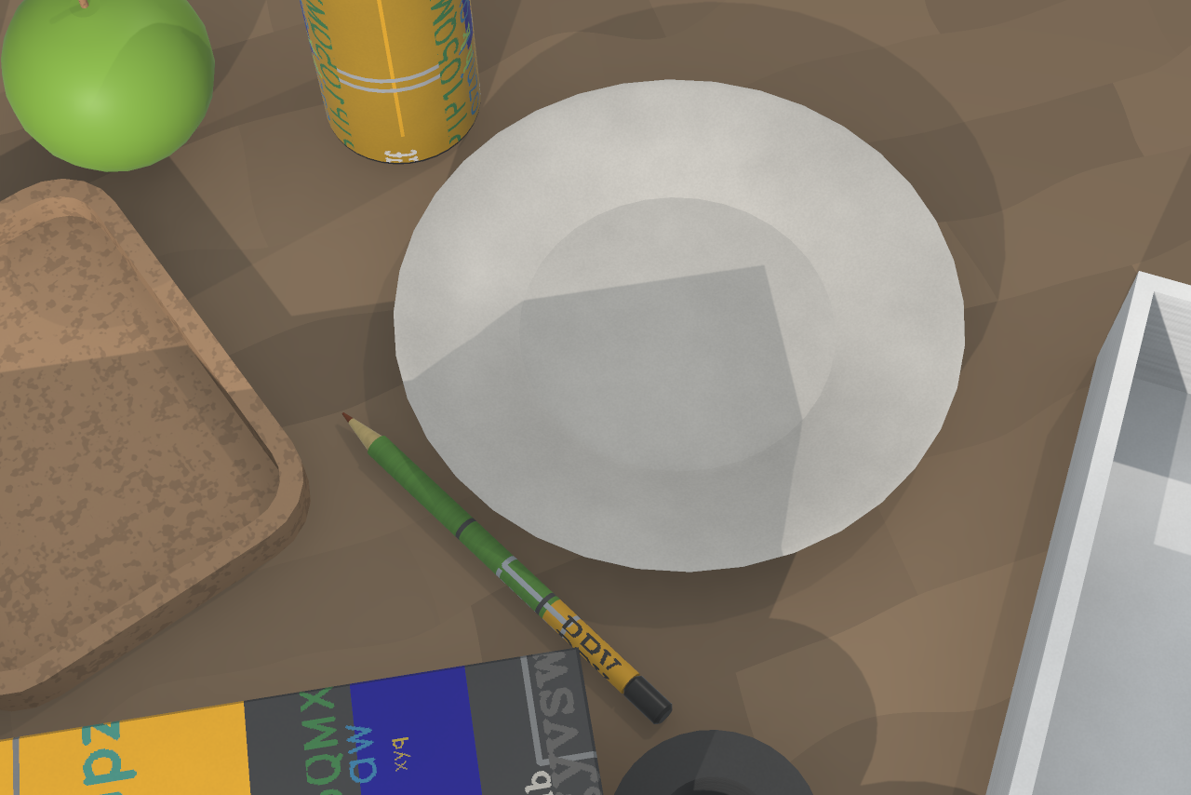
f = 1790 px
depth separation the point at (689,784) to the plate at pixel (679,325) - 8.2 centimetres
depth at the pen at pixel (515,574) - 52.5 centimetres
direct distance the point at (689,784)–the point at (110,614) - 17.3 centimetres
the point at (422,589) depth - 53.2 centimetres
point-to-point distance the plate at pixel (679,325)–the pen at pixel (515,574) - 10.0 centimetres
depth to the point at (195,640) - 52.5 centimetres
